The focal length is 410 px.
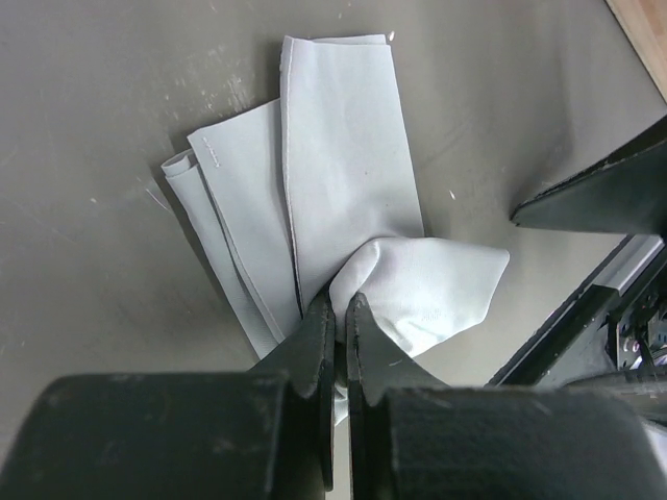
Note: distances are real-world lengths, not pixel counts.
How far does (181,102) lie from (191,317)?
0.064 m

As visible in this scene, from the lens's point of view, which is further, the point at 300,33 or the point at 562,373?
the point at 562,373

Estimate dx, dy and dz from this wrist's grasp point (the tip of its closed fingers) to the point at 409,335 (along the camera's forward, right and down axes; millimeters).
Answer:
(13, 27, 15)

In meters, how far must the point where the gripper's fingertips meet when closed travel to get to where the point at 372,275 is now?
0.015

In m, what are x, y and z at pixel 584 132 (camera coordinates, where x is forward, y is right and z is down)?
(0.235, 0.143, -0.069)

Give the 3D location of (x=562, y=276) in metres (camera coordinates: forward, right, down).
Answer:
(0.262, 0.145, 0.017)

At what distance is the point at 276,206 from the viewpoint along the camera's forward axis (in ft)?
0.427

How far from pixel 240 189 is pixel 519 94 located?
0.147 metres

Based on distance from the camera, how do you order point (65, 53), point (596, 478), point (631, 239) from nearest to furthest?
point (596, 478)
point (65, 53)
point (631, 239)

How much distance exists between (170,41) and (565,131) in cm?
20.6

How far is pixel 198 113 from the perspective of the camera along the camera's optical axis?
0.375ft

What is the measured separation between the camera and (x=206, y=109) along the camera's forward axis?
0.115 metres

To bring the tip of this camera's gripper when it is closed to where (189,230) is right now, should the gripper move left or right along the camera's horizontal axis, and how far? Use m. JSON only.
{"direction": "left", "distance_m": 0.045}

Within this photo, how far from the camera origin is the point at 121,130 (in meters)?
0.105

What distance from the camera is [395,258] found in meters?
0.148

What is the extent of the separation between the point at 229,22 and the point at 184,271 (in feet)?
0.238

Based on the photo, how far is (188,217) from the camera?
0.120 m

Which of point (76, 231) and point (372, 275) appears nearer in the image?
point (76, 231)

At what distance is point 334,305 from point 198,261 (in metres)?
0.044

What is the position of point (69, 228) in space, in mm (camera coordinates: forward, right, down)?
(103, -69, -6)

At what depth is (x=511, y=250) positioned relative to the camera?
221 mm

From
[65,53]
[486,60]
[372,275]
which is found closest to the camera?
[65,53]

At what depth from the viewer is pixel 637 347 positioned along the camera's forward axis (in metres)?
0.345

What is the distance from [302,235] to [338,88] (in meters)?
0.050

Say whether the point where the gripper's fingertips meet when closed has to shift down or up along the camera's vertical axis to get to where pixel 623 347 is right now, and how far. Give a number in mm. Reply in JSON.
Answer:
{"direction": "down", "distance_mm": 60}

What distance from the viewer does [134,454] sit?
31mm

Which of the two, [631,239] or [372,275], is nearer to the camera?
[372,275]
